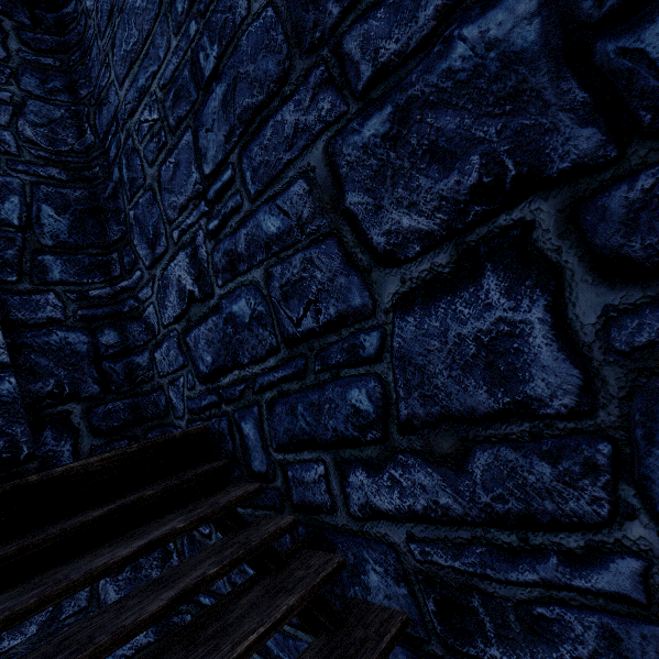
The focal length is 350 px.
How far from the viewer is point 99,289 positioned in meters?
4.09

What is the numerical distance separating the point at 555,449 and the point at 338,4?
2.37m

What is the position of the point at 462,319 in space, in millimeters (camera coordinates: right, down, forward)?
(590, -43, 1556)

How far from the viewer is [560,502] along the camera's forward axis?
1.36 metres

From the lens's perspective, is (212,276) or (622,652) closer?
(622,652)

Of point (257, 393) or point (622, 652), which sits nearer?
point (622, 652)

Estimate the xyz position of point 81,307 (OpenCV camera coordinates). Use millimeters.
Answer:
(-2777, -246, 3969)

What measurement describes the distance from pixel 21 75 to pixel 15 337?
323 cm

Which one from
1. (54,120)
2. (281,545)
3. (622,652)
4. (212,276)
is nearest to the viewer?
(622,652)

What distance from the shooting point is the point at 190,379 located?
3.31m

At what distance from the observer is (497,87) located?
1.39m

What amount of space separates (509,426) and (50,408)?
411 cm

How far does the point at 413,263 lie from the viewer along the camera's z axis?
5.55 ft

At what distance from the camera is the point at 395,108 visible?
169cm

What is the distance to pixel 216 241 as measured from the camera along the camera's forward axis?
2821mm

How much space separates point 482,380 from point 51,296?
4.34 meters

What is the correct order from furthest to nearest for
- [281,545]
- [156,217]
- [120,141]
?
[120,141], [156,217], [281,545]

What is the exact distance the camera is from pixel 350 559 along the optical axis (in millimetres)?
2133

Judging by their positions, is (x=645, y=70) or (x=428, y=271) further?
(x=428, y=271)

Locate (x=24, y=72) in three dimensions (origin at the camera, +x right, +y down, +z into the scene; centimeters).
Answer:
(-365, -309, 426)

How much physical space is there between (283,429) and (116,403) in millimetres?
2495

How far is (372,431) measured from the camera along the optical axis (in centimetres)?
194

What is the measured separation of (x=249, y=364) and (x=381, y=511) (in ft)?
4.48
